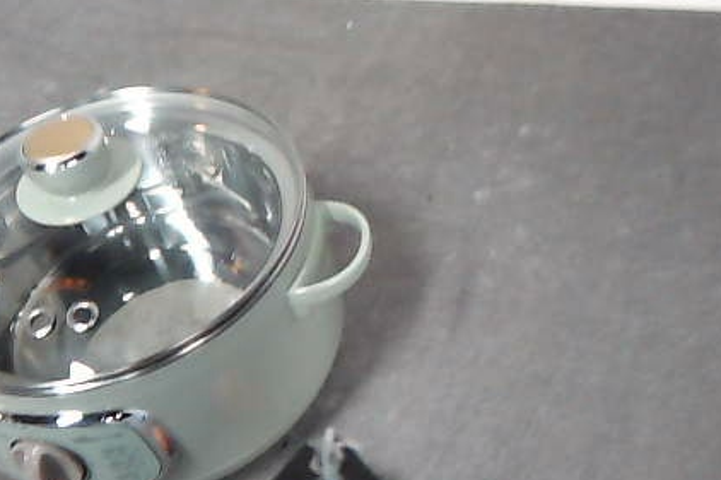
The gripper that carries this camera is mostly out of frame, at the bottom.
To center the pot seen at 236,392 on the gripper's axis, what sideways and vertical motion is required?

left by 50 millimetres; down by 114 millimetres

